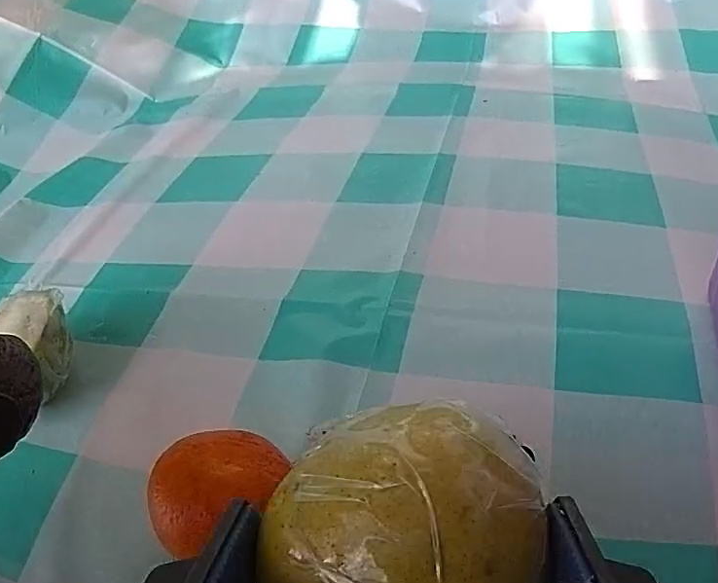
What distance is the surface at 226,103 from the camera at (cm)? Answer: 45.2 centimeters
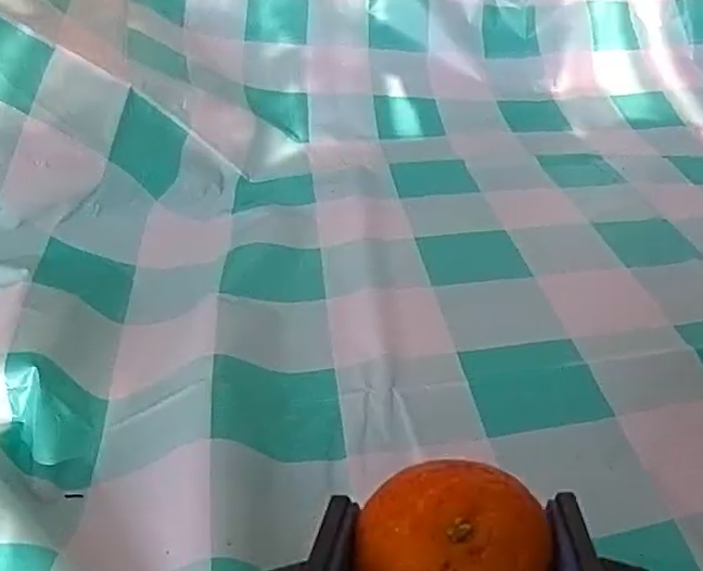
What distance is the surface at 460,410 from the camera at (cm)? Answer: 27.1 centimeters
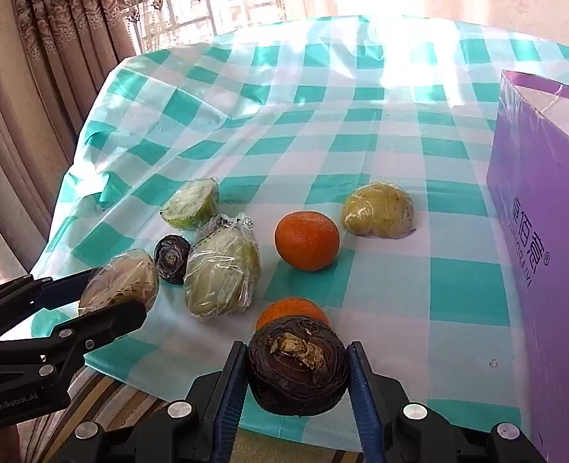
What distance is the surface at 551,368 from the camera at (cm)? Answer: 9.6 centimeters
